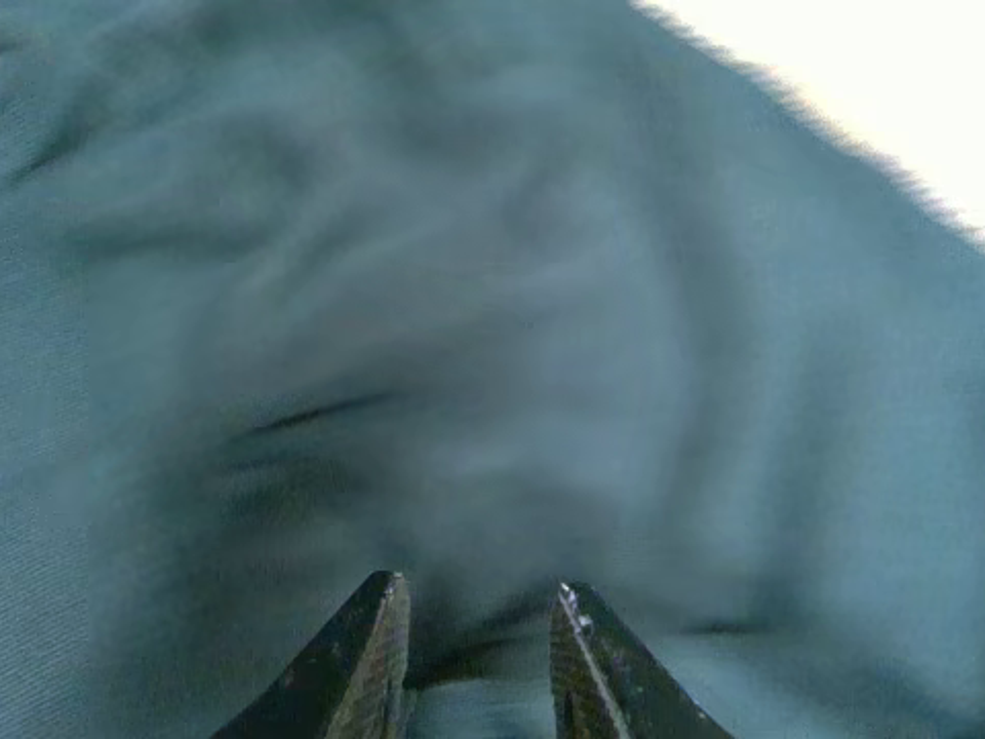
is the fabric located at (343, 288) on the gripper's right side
nope
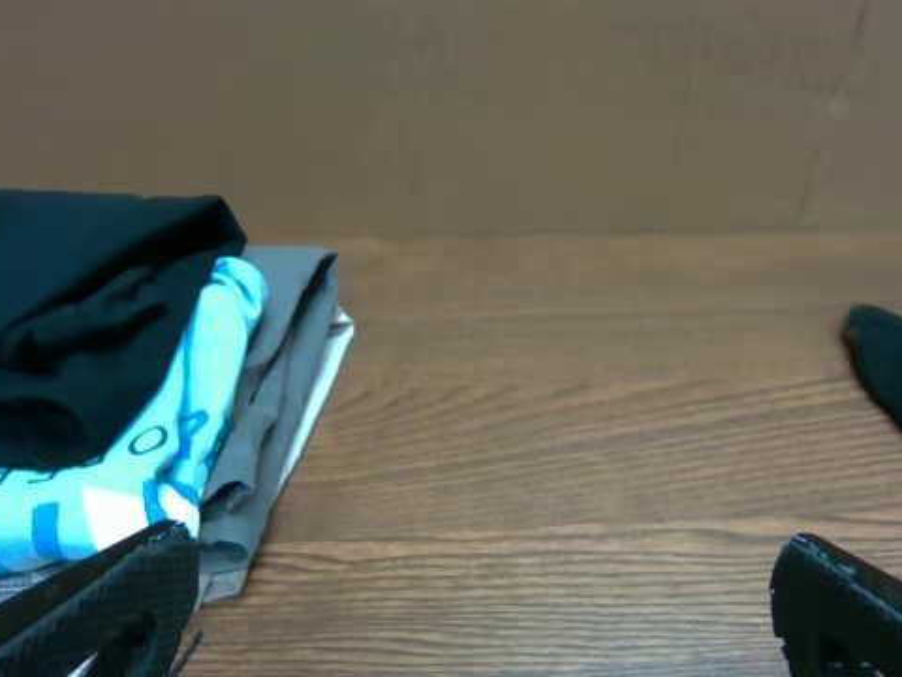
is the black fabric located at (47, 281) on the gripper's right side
nope
